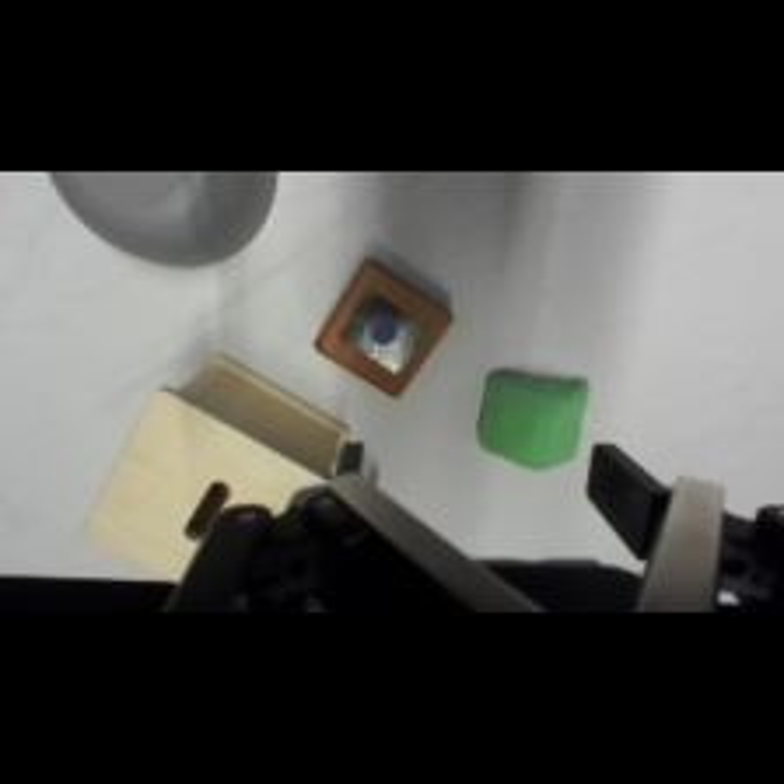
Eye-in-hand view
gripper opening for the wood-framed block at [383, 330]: 89 mm
